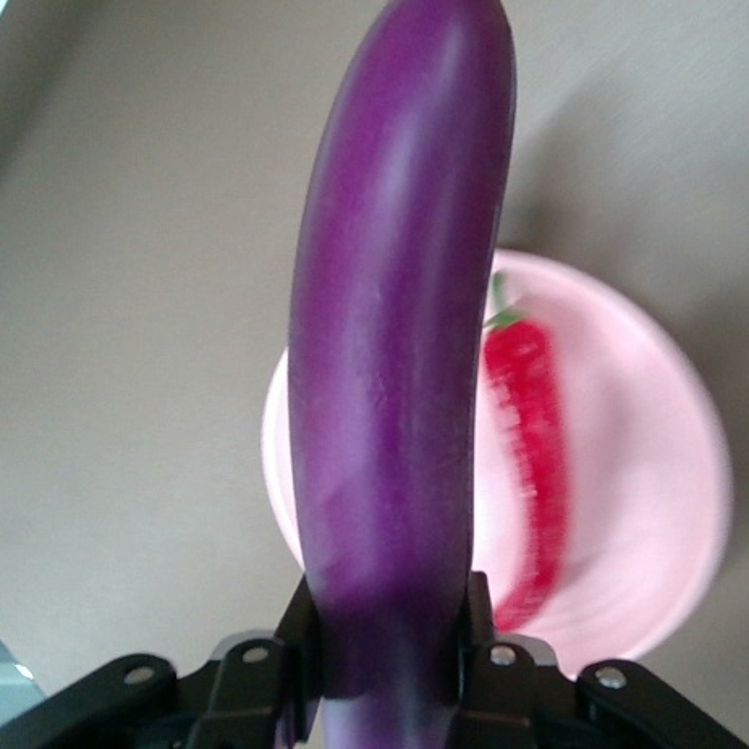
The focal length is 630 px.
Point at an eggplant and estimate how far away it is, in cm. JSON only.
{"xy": [398, 235], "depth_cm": 9.9}
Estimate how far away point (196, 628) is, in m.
0.390
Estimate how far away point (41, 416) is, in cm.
37.4
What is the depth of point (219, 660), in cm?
11.8
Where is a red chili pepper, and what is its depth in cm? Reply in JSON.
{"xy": [516, 348], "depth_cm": 25.9}
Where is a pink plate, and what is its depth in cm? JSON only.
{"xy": [649, 469], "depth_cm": 26.2}
